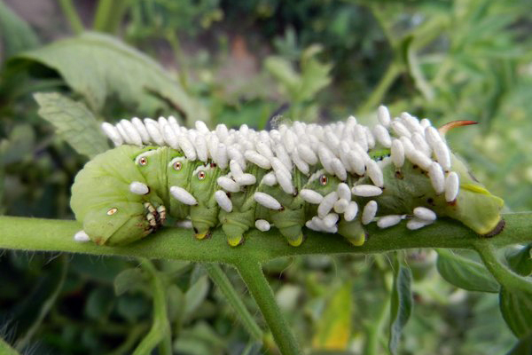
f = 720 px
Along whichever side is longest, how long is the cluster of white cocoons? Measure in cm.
6.0cm

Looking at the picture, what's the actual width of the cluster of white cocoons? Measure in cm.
1.7cm

